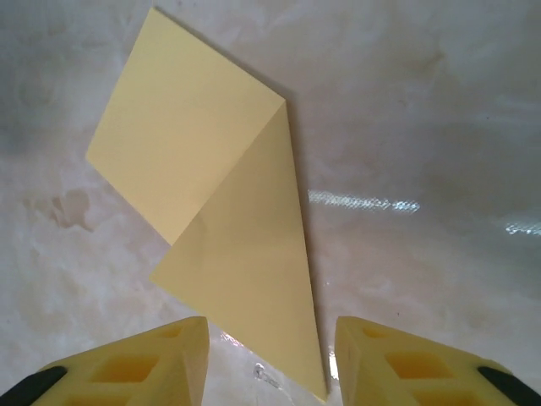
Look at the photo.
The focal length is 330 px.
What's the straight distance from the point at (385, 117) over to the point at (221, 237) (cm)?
8.3

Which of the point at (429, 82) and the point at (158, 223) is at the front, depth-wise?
point at (429, 82)

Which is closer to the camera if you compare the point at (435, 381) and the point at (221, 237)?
point at (435, 381)

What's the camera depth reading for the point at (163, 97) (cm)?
17.9

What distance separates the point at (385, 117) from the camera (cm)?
13.0

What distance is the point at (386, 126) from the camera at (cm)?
13.0

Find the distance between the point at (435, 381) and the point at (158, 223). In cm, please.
15.9

